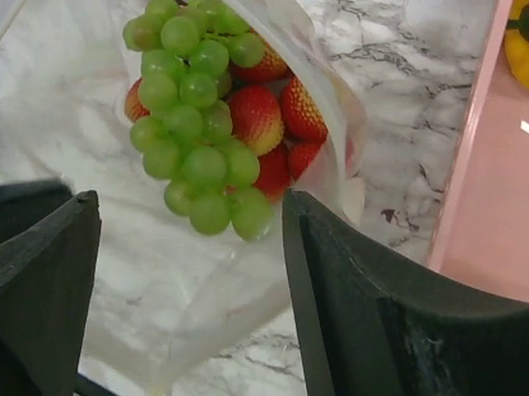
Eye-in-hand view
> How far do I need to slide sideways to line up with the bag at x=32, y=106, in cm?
My estimate is 14.2cm to the left.
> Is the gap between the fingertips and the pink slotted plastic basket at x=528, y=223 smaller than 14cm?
no
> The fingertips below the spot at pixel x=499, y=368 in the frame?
No.
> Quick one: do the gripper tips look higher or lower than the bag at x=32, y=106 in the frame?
In the frame, the gripper tips appear lower than the bag at x=32, y=106.
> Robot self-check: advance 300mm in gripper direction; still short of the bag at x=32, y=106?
no
